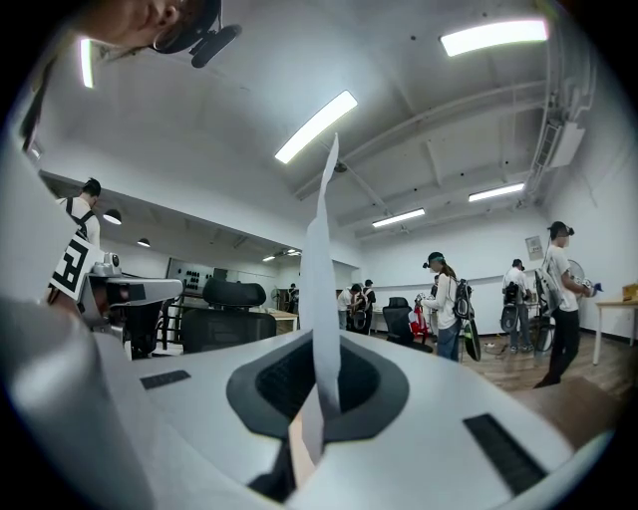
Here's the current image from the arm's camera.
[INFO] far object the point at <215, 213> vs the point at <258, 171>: the point at <258, 171>
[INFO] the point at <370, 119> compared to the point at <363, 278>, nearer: the point at <370, 119>
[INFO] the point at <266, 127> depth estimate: 196 cm
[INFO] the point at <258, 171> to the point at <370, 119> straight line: 235 cm
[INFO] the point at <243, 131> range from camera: 201 cm
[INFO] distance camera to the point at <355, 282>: 499 cm
